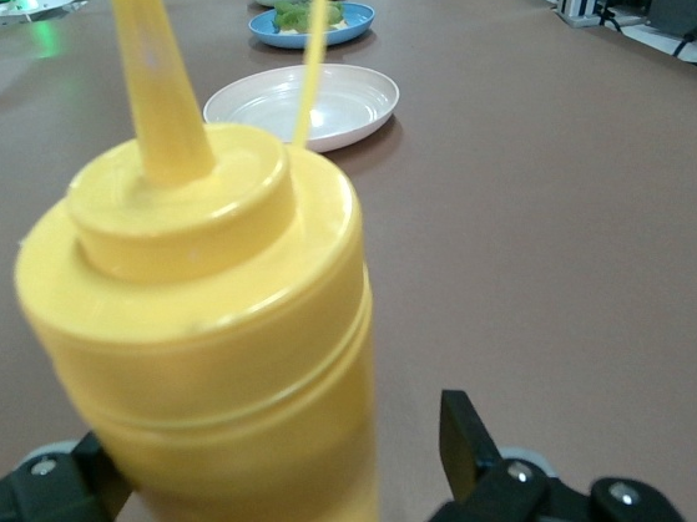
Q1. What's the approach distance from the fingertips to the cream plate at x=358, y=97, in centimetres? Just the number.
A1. 37.9

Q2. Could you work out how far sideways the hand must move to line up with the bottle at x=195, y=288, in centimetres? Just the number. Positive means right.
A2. -1.3

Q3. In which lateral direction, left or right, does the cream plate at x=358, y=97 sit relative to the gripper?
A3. right

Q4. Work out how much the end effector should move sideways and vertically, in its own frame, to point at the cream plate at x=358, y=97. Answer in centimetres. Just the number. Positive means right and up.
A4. [4.0, 15.5]

